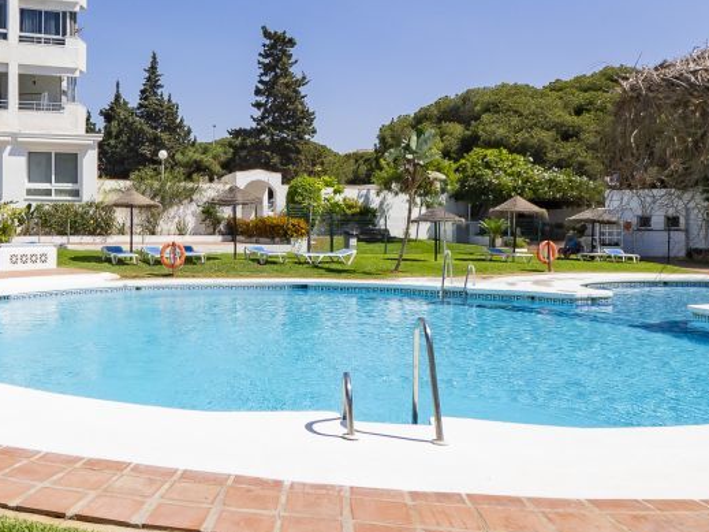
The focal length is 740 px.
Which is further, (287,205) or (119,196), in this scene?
(287,205)

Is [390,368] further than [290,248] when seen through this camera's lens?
No

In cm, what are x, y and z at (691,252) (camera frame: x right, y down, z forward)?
(1311, -81, 3388)

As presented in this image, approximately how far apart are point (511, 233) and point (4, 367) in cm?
2864

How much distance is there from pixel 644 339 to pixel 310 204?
73.3ft

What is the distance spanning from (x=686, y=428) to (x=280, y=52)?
2352 inches

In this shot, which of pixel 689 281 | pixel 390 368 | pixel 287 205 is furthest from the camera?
pixel 287 205

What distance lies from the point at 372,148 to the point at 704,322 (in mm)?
47817

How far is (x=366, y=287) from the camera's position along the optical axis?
753 inches

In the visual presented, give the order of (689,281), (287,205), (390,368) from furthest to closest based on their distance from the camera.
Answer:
(287,205)
(689,281)
(390,368)

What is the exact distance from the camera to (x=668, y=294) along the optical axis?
70.8 feet

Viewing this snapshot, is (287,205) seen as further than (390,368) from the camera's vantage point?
Yes

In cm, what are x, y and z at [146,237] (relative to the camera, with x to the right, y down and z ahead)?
(-830, -118, 2810)

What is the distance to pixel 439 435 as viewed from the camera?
5801 millimetres

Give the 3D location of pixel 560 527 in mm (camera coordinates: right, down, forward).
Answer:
(1008, 1344, 4355)

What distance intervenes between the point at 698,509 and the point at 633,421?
476cm

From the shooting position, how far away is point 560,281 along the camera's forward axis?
69.5 feet

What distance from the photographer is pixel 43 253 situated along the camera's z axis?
18726 millimetres

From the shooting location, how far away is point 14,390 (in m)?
6.44

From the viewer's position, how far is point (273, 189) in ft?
127

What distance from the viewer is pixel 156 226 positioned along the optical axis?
98.0ft

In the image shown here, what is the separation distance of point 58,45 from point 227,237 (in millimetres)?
10659

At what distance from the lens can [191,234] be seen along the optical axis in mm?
30873
